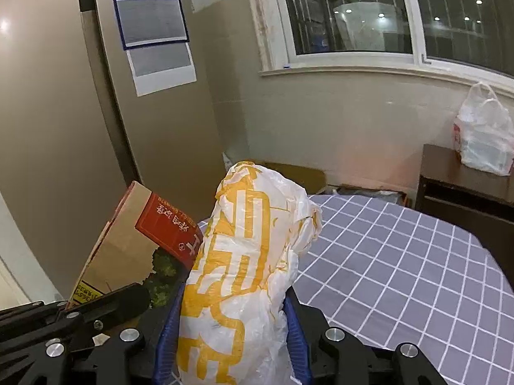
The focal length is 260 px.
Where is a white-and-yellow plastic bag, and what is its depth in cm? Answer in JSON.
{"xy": [244, 290], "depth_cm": 9.9}
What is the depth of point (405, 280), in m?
0.256
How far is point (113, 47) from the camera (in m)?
0.634
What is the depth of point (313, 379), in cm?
6.2
